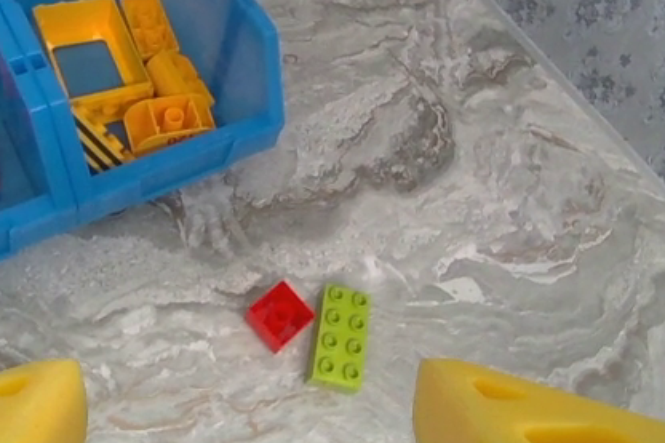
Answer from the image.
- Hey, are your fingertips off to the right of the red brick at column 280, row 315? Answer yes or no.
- No.
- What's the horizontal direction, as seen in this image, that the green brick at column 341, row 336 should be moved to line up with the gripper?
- Left.
